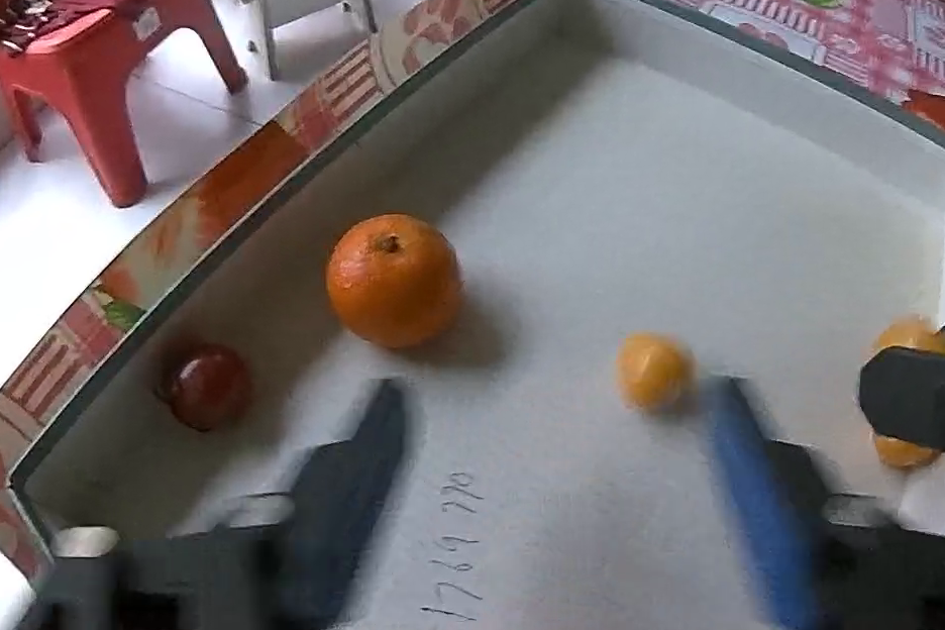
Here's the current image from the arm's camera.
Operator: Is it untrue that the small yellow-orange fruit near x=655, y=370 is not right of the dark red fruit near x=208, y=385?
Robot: yes
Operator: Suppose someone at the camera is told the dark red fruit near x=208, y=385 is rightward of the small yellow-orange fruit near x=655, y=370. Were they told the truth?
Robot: no
